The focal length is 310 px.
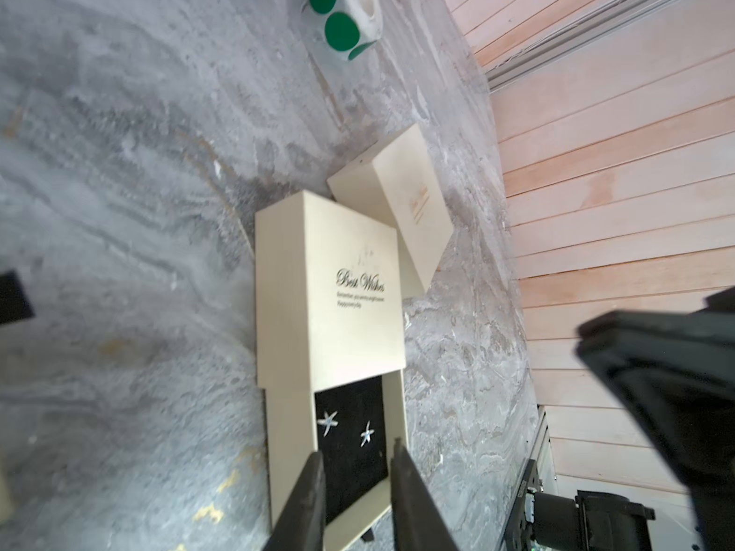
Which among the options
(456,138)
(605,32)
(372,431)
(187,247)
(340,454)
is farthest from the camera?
(605,32)

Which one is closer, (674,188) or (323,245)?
(323,245)

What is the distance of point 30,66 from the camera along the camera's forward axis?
0.10 metres

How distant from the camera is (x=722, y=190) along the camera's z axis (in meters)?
0.57

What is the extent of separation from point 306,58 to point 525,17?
2.056 feet

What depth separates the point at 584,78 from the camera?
2.210 ft

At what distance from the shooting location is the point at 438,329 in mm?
313

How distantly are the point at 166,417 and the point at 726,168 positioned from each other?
86.3cm

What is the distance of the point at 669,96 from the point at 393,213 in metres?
0.73

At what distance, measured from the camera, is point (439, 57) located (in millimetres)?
442

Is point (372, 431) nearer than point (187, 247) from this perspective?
No

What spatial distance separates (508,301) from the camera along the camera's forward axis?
582 mm

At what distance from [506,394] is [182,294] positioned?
1.586 ft

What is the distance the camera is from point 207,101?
0.14 metres

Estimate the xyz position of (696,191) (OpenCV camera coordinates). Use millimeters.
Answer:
(595, -142, 590)

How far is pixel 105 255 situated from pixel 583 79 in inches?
34.09

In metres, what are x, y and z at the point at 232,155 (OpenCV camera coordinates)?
(-0.065, -0.054, 0.150)

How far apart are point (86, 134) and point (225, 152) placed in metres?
0.05

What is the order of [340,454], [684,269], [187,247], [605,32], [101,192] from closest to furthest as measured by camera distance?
[101,192] < [187,247] < [340,454] < [684,269] < [605,32]

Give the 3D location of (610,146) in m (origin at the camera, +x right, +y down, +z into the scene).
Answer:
(0.489, -0.243, 0.654)

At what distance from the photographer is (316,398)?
0.480ft

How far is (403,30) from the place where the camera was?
1.147 ft

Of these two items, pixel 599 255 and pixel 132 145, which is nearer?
pixel 132 145
